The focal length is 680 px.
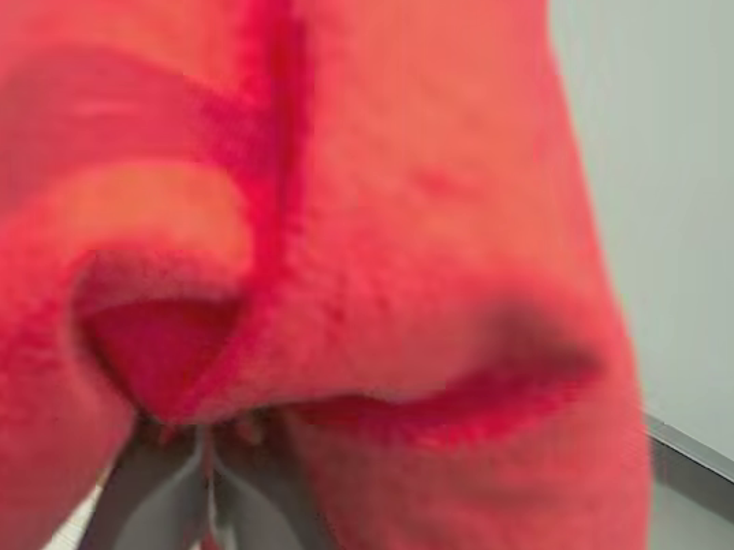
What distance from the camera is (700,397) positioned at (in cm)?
60.6

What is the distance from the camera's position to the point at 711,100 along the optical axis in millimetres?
502

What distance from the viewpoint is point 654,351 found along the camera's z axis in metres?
0.604

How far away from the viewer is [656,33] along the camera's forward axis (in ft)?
1.622

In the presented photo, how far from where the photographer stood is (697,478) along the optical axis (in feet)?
2.114

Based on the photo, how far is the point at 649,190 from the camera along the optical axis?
546 mm

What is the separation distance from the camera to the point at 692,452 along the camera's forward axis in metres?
0.634

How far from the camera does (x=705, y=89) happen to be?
19.68 inches
